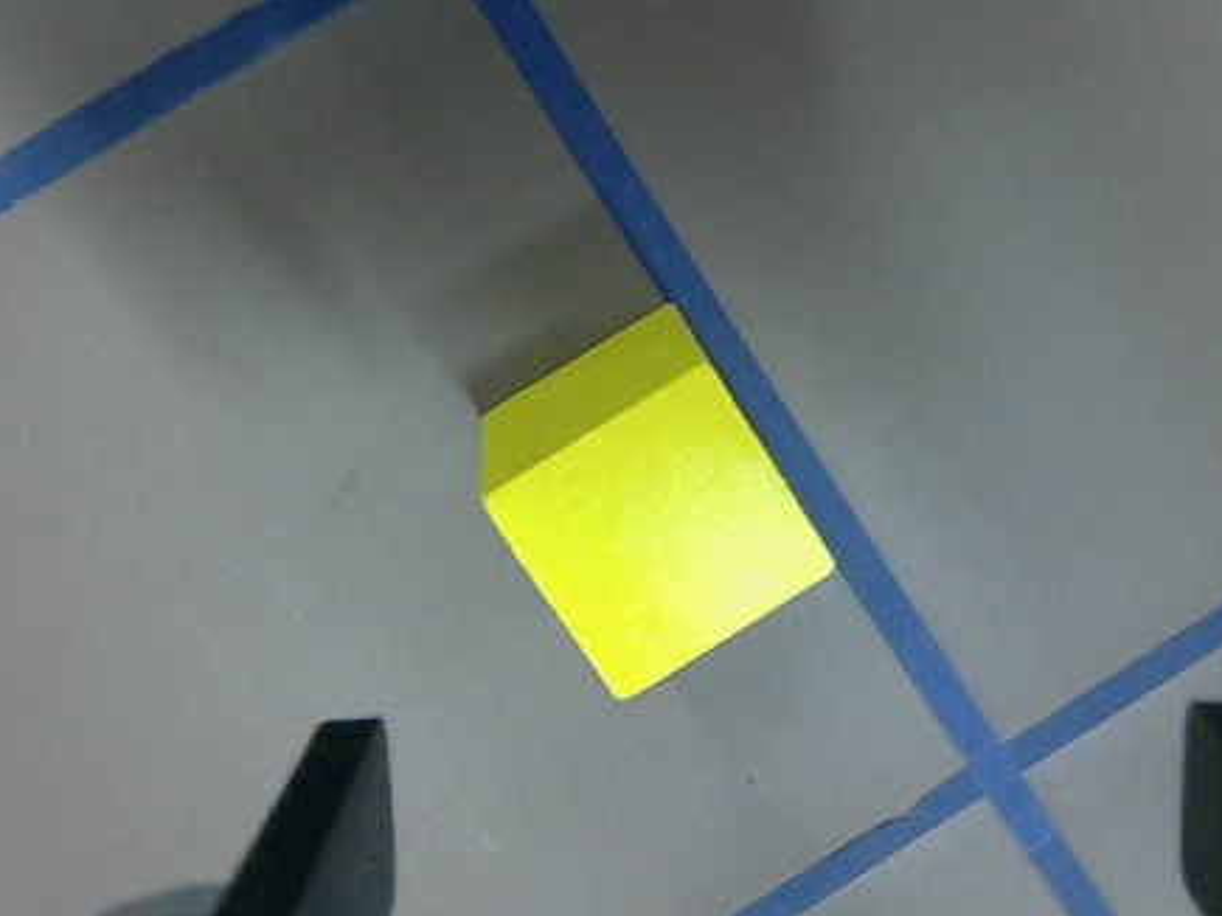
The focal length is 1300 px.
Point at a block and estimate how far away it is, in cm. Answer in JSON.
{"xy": [633, 493], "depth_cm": 23.9}
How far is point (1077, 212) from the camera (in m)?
0.296
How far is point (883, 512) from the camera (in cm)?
30.3
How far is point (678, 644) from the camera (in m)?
0.246
